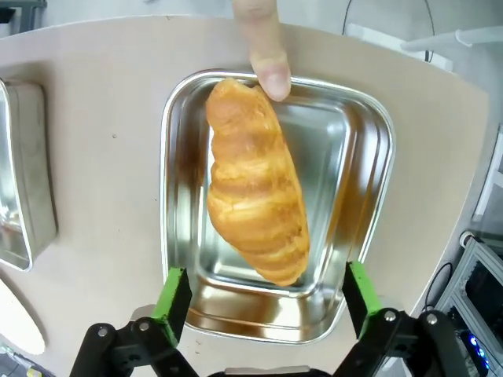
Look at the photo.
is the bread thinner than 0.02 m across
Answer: No
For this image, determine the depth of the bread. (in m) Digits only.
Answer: 0.139
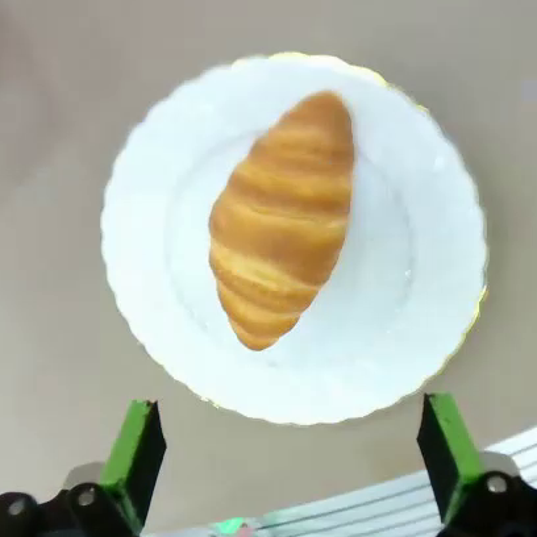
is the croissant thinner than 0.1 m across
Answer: Yes
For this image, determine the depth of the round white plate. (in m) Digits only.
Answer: 0.264
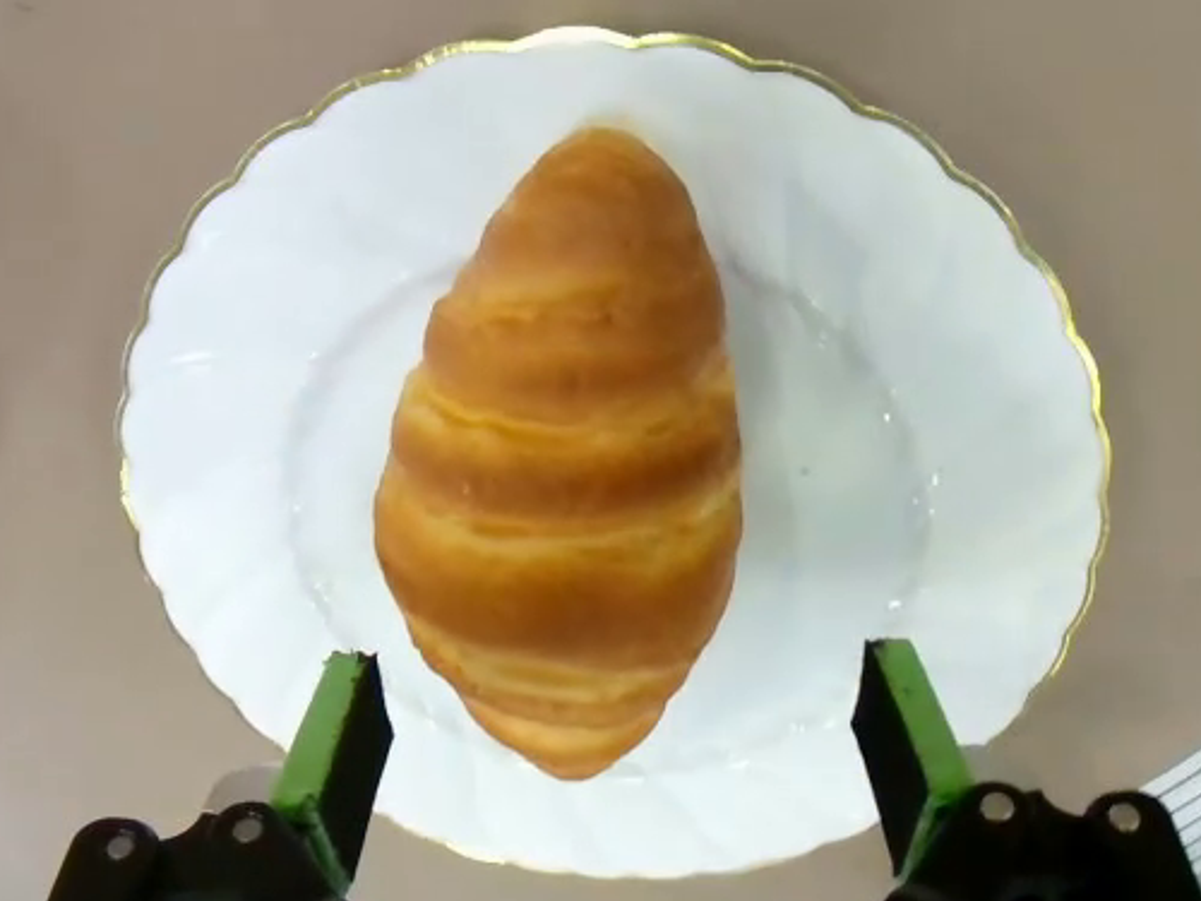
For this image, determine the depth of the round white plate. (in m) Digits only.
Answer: 0.156
